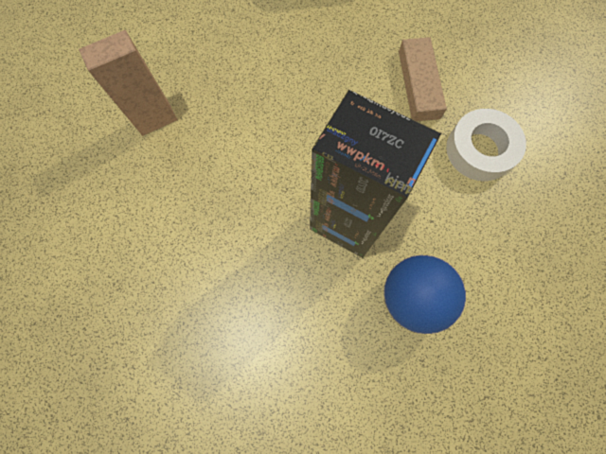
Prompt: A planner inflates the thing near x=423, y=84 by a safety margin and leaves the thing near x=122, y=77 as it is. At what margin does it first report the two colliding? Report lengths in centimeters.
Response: 21.5 cm

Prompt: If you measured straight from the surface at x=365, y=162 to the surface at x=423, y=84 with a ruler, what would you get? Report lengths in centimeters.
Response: 20.3 cm

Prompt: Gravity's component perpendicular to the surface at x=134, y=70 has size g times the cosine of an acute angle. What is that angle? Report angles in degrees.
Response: 90°

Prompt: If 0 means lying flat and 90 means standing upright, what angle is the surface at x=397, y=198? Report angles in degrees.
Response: 89°

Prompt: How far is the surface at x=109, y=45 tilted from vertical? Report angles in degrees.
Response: 90°

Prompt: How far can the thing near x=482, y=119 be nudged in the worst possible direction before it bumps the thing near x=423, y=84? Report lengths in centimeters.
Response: 1.5 cm

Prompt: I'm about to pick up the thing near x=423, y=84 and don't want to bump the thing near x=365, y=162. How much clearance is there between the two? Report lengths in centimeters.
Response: 9.8 cm

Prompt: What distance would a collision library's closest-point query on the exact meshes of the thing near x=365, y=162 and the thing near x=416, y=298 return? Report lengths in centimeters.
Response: 2.2 cm

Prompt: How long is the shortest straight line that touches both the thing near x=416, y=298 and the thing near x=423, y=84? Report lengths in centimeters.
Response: 13.2 cm

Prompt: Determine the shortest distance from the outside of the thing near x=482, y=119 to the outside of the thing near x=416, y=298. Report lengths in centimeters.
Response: 9.0 cm

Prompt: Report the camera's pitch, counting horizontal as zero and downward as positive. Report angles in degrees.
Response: 74°

